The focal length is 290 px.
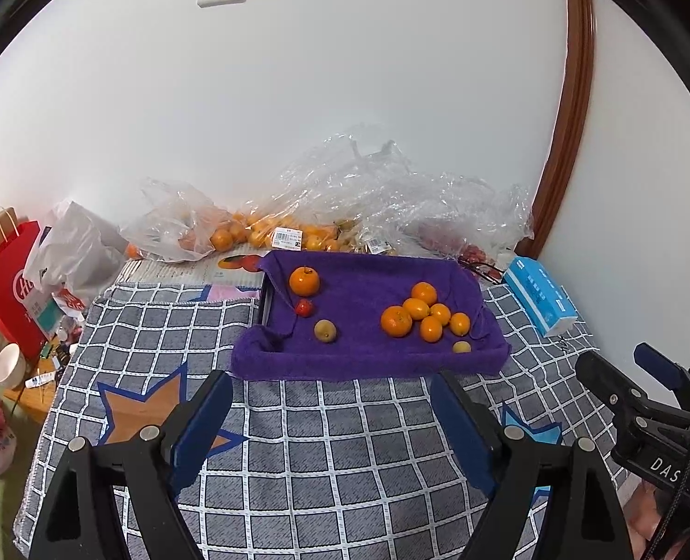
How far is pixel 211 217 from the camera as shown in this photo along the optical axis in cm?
42.6

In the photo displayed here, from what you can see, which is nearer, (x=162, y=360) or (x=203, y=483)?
(x=203, y=483)

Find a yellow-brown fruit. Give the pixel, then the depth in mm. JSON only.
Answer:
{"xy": [325, 331], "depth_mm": 342}

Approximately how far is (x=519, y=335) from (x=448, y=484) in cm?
28.4

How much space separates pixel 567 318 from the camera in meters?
0.38

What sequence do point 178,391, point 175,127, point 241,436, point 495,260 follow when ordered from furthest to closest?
point 495,260 > point 175,127 > point 178,391 > point 241,436

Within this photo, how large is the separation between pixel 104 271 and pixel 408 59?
728 mm

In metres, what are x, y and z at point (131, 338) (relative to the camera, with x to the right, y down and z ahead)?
(-0.291, 0.076, 0.305)

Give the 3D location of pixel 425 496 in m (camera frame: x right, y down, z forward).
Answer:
(0.080, 0.203, 0.205)

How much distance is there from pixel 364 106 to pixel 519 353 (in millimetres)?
505

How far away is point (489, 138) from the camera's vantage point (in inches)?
20.76

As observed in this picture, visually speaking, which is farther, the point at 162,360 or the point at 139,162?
the point at 139,162

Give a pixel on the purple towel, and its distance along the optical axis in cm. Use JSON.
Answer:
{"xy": [364, 346], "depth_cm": 35.5}

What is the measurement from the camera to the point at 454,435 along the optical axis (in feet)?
0.27

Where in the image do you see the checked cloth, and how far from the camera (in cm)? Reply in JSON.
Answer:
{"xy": [337, 462], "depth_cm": 23.4}

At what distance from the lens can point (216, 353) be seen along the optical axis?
12.26 inches

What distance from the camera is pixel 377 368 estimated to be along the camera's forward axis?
30.9cm

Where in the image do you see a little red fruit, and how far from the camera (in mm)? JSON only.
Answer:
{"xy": [304, 307], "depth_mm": 372}

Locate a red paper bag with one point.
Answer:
(7, 282)

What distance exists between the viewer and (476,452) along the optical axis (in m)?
0.07

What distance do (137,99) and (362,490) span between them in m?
0.70

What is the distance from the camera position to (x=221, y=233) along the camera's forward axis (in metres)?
0.47
